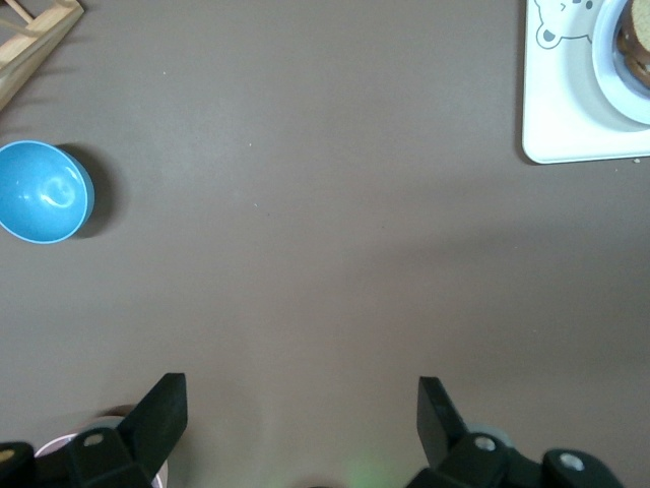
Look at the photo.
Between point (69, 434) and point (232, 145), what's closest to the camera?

Point (232, 145).

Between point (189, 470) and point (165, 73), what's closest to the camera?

Point (165, 73).

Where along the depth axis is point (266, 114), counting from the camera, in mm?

550 mm.

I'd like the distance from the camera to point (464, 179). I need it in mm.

574 mm.

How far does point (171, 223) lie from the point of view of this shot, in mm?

580 mm.

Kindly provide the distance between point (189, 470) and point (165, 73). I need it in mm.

636 mm.

